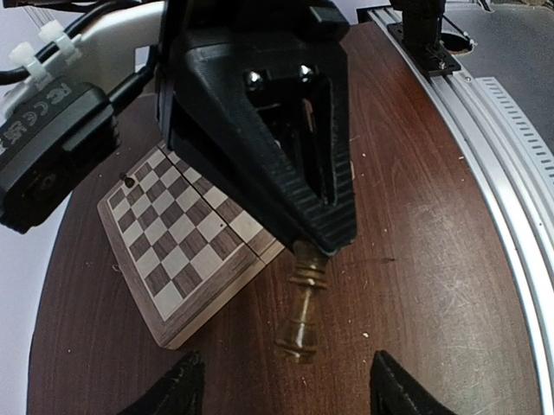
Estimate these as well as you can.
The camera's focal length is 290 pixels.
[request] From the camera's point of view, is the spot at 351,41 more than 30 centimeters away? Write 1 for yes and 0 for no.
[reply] 1
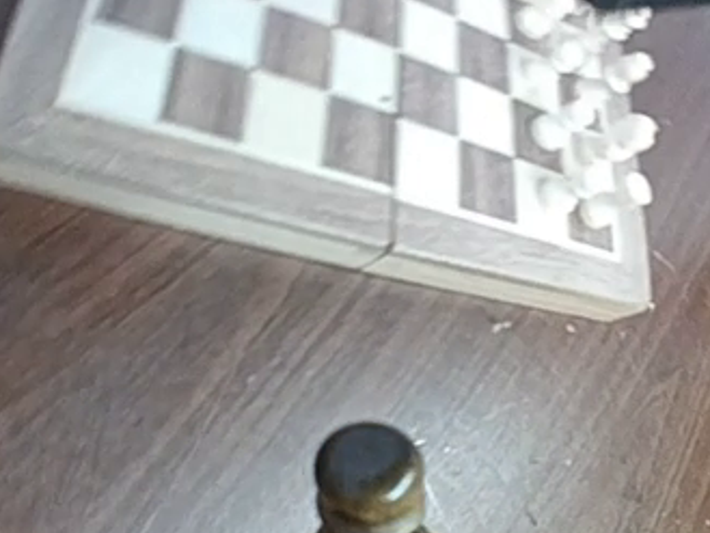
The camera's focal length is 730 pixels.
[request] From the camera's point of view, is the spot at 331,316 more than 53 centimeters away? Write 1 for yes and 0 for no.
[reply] 0
